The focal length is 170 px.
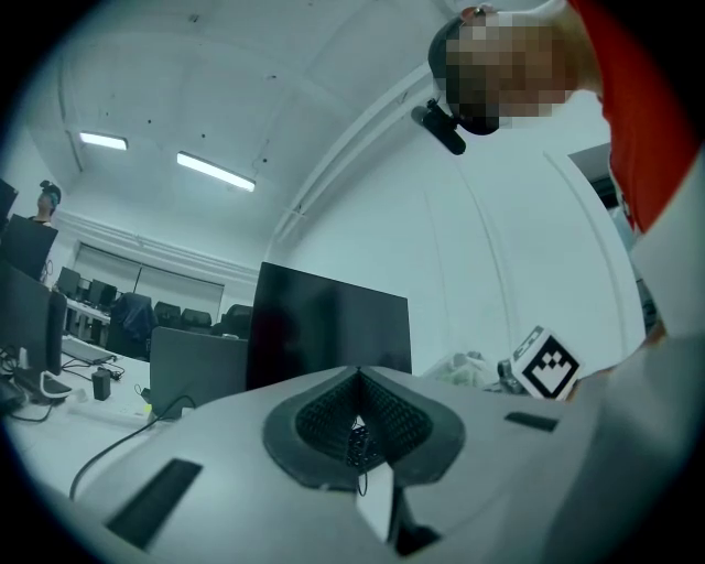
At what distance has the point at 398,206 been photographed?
1285 millimetres

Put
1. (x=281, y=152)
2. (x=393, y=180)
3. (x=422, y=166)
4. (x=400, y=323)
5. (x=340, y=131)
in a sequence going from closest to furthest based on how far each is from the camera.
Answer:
(x=400, y=323) < (x=422, y=166) < (x=393, y=180) < (x=340, y=131) < (x=281, y=152)

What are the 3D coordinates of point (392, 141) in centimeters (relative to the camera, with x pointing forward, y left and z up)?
(155.9, -46.1, 162.5)

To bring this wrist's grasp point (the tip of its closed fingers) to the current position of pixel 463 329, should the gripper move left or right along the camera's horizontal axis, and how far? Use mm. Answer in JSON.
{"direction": "right", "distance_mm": 545}

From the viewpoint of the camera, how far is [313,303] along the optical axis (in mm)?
473

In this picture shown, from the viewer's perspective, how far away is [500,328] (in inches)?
23.33

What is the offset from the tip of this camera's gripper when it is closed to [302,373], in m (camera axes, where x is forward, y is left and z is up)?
(0.285, 0.141, -0.191)

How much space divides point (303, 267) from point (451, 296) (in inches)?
87.19

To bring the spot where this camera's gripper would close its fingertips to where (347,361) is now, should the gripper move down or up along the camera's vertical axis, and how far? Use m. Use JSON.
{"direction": "down", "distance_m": 0.197}

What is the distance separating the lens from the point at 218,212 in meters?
2.705

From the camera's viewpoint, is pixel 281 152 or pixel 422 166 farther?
pixel 281 152

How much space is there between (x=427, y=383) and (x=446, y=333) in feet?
2.869

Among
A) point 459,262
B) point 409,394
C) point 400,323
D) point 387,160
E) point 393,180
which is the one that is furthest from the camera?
point 387,160

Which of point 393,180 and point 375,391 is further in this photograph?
point 393,180

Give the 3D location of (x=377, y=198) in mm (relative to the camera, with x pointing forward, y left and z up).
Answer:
(1520, -240, 813)

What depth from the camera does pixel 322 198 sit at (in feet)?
8.443

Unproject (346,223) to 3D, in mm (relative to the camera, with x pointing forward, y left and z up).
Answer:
(1869, 75, 682)

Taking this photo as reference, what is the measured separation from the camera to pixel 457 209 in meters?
0.879

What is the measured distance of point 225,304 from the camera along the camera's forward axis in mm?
3062

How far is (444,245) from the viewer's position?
2.990ft

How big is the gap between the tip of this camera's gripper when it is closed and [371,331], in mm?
489

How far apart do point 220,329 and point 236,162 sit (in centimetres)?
269.2

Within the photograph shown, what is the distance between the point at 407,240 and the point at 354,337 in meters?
0.866

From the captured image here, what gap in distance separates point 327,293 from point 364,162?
7.090 ft

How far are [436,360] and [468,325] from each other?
25.2 centimetres

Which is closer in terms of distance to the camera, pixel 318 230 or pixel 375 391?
pixel 375 391

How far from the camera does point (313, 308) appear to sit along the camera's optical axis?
1.537ft
